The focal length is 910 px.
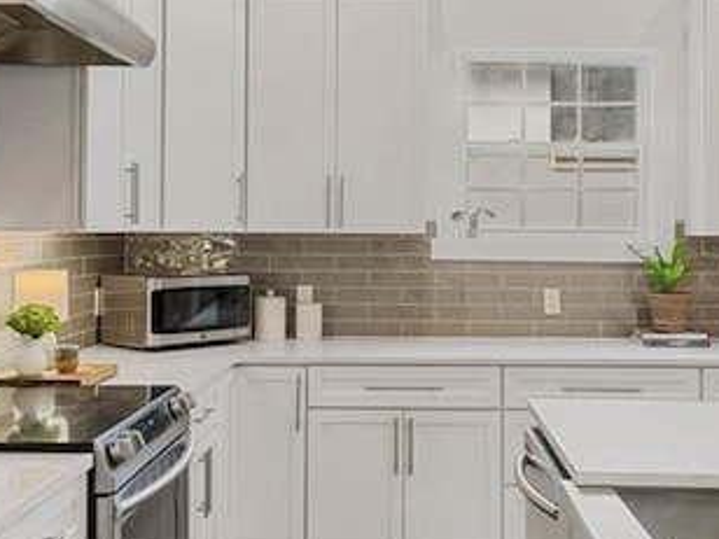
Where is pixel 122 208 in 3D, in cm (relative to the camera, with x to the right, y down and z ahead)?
(-83, -21, 319)

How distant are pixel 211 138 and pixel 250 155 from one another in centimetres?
20

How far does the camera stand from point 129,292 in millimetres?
3605

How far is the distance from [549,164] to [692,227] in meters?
0.74

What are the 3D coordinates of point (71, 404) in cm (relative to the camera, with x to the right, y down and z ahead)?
(-76, 36, 244)

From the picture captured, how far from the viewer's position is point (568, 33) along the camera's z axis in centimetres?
410

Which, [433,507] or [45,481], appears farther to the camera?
[433,507]

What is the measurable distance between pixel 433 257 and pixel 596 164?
90 centimetres

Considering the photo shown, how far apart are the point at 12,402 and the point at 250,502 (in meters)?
1.34

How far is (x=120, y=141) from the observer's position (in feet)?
10.3

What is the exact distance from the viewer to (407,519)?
3.59m

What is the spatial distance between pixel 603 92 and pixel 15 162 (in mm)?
2665

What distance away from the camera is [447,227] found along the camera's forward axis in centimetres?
421

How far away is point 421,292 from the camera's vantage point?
415cm

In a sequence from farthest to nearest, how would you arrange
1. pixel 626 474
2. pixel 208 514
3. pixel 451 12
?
pixel 451 12
pixel 208 514
pixel 626 474

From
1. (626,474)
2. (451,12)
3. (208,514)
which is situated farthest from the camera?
(451,12)

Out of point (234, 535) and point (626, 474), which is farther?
point (234, 535)

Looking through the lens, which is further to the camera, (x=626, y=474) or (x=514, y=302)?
(x=514, y=302)

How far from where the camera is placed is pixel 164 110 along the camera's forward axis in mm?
3488

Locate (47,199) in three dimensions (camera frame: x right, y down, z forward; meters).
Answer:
(-0.97, -0.22, 2.86)

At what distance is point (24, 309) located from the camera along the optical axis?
2.78m

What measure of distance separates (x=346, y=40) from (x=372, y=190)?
0.63 m

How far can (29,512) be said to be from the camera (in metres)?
1.72
